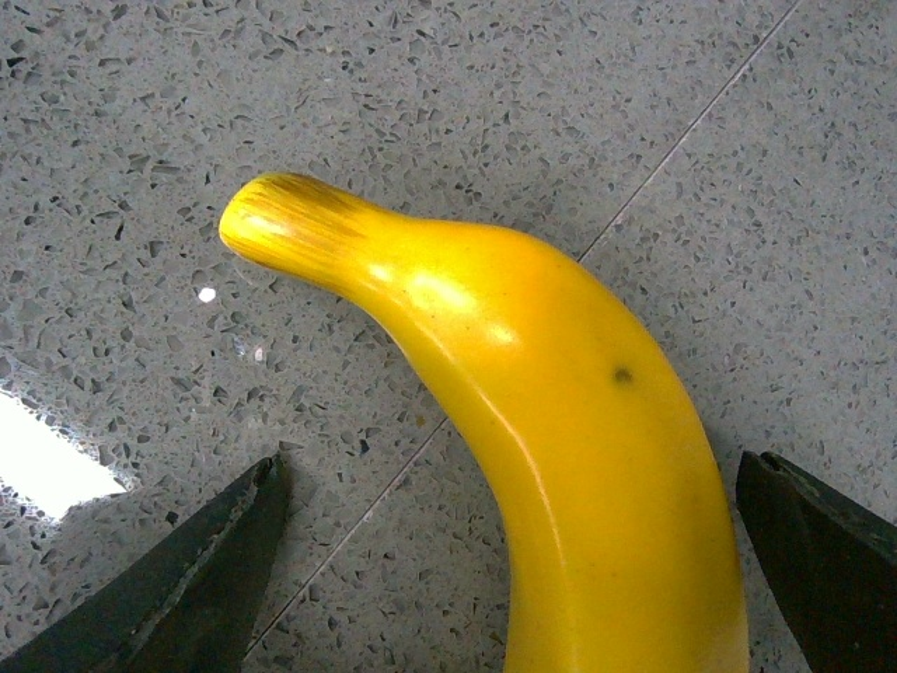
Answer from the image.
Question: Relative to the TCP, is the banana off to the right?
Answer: Yep.

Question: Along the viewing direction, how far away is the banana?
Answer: Around 86 mm.

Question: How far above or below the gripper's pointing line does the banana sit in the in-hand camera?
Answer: It's 18 mm up.

